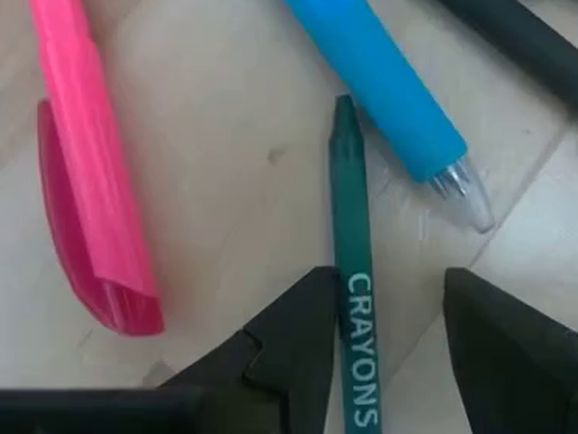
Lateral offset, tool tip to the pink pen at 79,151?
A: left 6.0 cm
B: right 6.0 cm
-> A: left 6.0 cm
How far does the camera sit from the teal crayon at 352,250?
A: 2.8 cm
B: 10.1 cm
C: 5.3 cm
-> B: 10.1 cm
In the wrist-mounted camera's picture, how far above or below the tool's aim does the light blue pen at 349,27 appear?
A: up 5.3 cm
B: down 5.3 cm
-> A: up 5.3 cm
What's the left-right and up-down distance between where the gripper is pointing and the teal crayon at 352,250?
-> left 0.8 cm, up 1.1 cm
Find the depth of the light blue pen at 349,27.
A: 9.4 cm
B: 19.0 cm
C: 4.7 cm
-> A: 9.4 cm
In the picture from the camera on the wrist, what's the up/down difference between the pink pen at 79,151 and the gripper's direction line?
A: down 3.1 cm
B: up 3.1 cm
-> B: up 3.1 cm
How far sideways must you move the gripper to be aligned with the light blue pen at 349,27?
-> left 0.9 cm
